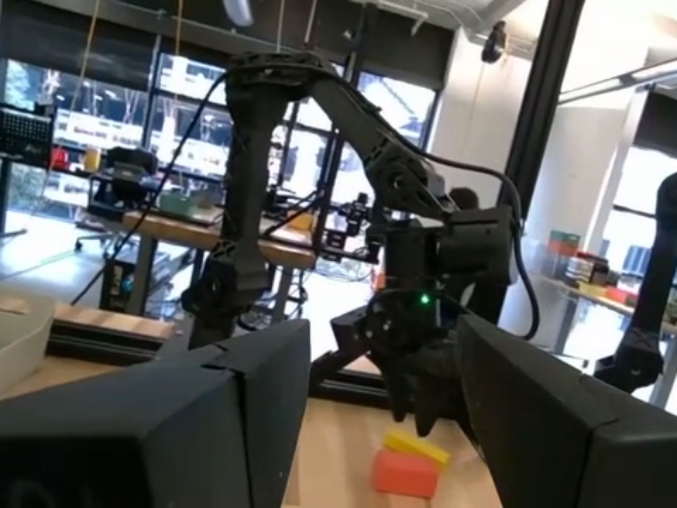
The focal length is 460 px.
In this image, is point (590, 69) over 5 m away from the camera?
Nope.
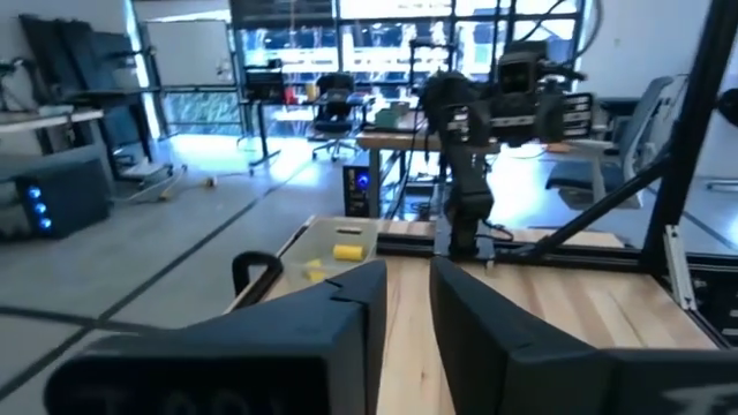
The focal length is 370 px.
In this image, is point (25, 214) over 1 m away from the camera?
Yep.
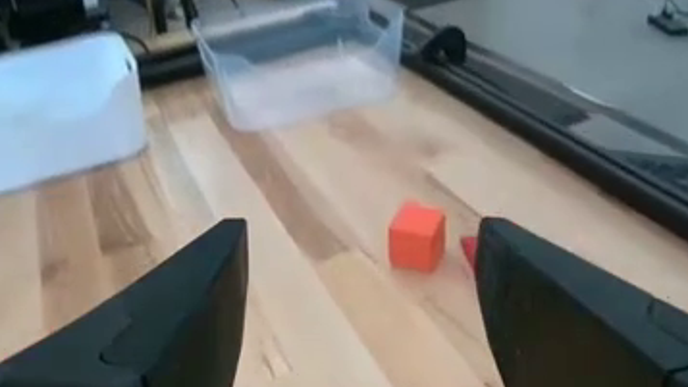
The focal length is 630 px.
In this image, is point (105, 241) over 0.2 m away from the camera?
Yep.
